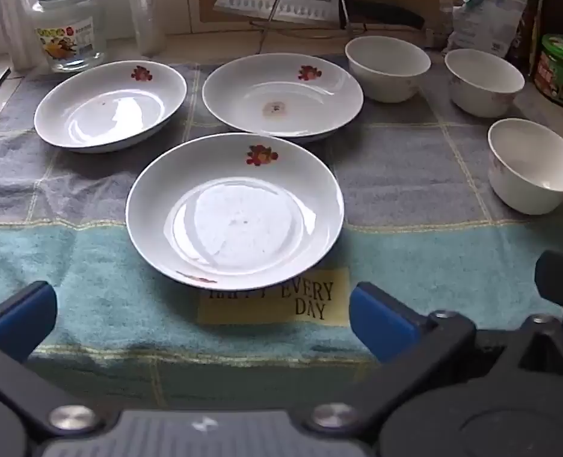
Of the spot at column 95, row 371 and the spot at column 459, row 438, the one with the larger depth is the spot at column 95, row 371.
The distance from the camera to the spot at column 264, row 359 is 312 mm.
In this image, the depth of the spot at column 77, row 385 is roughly 301 mm.
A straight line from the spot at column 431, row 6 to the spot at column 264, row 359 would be 556 mm long.
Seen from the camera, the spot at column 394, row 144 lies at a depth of 486 mm.
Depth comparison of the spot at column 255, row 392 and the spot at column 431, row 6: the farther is the spot at column 431, row 6.
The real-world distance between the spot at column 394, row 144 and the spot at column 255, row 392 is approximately 309 mm.
